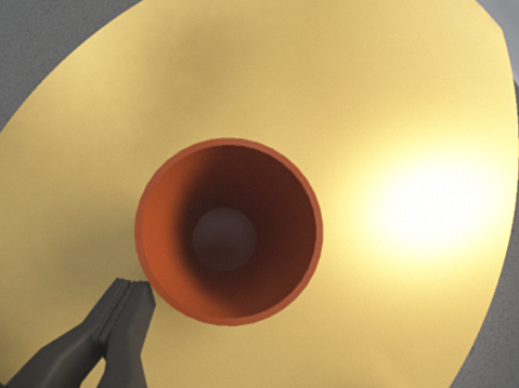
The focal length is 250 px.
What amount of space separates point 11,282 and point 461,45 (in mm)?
729

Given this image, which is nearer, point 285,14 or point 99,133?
point 99,133

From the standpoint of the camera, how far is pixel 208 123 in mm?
186

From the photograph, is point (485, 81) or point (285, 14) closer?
point (285, 14)

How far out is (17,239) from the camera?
0.138 metres

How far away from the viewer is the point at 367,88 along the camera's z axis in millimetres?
224

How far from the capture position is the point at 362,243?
185 millimetres

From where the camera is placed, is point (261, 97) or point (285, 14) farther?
point (285, 14)

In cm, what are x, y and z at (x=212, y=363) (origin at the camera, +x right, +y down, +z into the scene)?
(-3.3, 12.0, 14.7)

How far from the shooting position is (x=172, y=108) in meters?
0.184

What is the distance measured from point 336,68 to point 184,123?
0.157 meters

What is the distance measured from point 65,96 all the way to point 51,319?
19.5 cm

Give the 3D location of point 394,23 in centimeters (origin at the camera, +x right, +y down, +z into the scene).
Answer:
(19.5, -25.3, 27.2)

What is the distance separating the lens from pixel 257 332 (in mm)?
158

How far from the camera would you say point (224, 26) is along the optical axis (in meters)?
0.214

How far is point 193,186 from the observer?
0.385 ft

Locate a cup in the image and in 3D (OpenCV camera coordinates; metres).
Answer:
(229, 231), at (-0.020, 0.025, 0.167)

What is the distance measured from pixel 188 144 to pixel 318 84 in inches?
5.06
